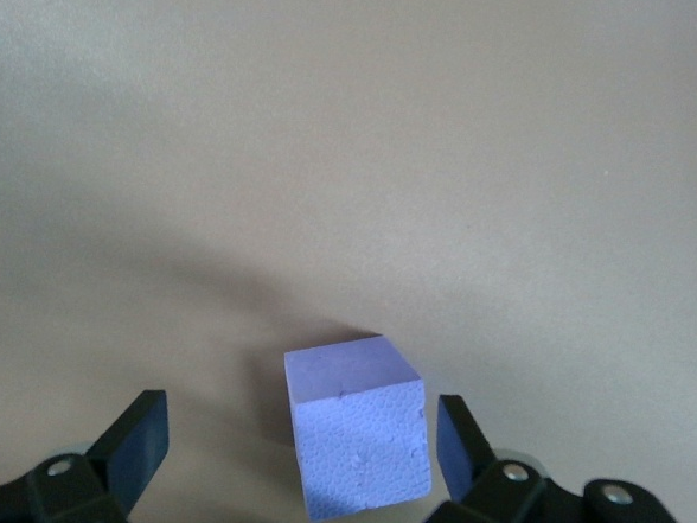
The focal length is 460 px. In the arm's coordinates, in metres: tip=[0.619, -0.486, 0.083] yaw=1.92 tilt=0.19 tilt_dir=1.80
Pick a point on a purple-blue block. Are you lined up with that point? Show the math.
Purple-blue block: pixel (356, 393)
Where the gripper would land: (282, 340)
Gap right in the picture ≈ 0.027 m
Gap up in the picture ≈ -0.007 m
Picture right, in the arm's axes = (cos(yaw), sin(yaw)) = (cos(1.92), sin(1.92)) = (-0.342, 0.940)
Picture up, in the arm's axes = (-sin(yaw), cos(yaw)) = (-0.940, -0.342)
Move = gap right × picture right + gap up × picture up = 0.027 × (-0.342, 0.940) + (-0.007) × (-0.940, -0.342) = (-0.003, 0.028) m
Target = tip + move = (0.619, -0.486) + (-0.003, 0.028) = (0.616, -0.458) m
Length of the move = √((-0.003)² + 0.028²) = 0.028 m
Lined up (within 0.02 m)? 0.028 ≥ 0.02, so no
